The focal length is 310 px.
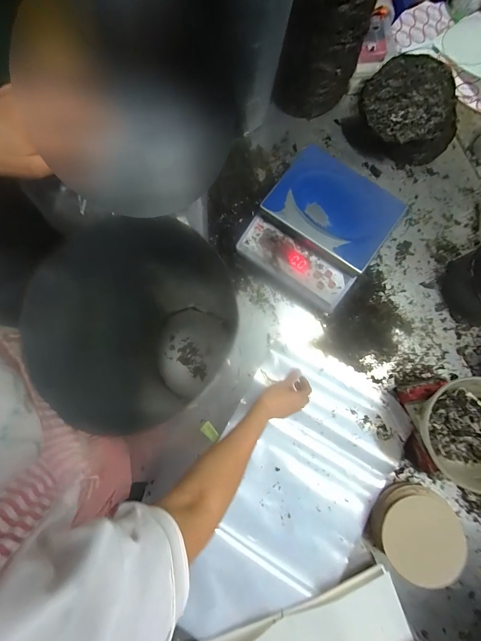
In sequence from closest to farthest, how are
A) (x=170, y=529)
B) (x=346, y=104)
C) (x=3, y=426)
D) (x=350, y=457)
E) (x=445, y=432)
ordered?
(x=3, y=426)
(x=170, y=529)
(x=445, y=432)
(x=350, y=457)
(x=346, y=104)

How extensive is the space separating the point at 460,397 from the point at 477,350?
18.6 cm

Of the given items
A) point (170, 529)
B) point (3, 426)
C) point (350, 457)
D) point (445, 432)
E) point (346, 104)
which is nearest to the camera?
point (3, 426)

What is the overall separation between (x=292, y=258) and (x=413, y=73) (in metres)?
0.55

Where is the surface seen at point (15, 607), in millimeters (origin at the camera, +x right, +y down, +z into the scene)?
(-118, 150, 161)

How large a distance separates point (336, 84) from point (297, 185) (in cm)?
31.0

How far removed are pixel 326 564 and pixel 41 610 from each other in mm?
649

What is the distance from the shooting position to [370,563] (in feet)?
2.15

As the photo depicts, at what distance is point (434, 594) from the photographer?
0.65 m

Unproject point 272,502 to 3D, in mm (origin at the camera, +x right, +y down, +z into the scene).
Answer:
(71, 398, 675)

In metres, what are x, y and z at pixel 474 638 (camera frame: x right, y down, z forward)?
(0.492, 0.668, 0.647)

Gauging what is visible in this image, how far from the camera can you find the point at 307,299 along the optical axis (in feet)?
2.43

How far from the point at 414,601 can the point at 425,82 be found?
118.3 cm

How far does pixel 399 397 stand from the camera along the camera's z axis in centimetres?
68.0

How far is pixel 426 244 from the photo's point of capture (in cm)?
79.6

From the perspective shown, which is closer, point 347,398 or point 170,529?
point 170,529

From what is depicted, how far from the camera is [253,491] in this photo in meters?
0.68

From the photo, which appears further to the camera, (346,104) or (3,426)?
(346,104)

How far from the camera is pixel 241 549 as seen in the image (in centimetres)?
64.8

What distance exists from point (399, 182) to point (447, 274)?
278 millimetres

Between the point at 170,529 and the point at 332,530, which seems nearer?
the point at 170,529

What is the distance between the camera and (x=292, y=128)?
0.85 meters

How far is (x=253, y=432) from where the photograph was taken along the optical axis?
0.54 m
